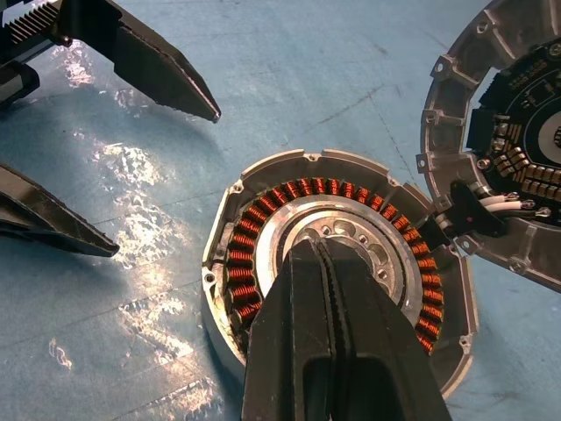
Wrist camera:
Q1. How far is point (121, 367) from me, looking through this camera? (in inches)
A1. about 4.6 in

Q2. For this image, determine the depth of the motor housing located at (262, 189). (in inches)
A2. about 4.9 in

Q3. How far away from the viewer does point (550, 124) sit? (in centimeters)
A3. about 9.9 cm

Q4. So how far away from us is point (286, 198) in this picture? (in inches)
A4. about 4.8 in

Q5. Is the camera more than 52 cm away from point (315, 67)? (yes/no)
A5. no

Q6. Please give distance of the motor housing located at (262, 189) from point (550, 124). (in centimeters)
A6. about 9.0 cm

